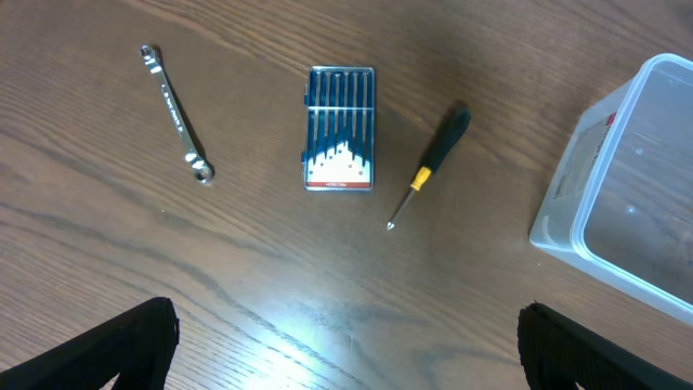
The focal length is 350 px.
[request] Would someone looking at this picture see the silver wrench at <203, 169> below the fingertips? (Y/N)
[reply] N
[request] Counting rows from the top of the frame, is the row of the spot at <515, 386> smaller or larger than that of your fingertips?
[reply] larger
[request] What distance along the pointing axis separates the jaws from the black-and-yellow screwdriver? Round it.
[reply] 12 inches
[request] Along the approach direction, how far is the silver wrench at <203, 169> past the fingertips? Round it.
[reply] 11 inches
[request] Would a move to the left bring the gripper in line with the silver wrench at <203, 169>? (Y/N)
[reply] Y
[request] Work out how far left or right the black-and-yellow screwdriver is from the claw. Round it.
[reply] 4 inches to the right
